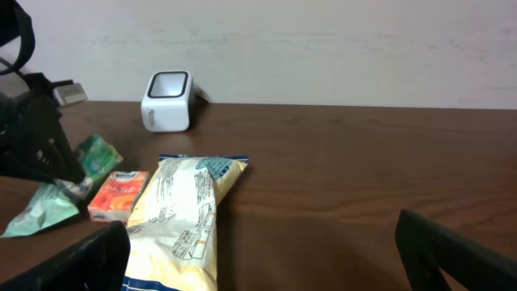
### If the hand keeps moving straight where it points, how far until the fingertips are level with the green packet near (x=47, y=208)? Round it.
Something like 7 inches.

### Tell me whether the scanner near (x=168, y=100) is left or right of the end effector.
Pretty sure it's left.

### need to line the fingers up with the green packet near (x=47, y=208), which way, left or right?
Going by the photo, left.

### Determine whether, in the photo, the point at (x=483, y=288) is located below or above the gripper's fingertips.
In the photo, the point at (x=483, y=288) is below the gripper's fingertips.

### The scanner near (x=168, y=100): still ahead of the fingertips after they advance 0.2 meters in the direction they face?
yes

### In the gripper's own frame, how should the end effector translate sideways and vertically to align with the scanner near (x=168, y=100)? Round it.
To line the gripper up with the scanner near (x=168, y=100) in its own frame, it should move 6 inches left and 2 inches down.

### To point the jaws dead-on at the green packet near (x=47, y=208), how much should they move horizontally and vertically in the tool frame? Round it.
The gripper should go 9 inches left and 5 inches down.

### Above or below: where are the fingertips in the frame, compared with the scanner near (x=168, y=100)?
In the frame, the fingertips are below the scanner near (x=168, y=100).

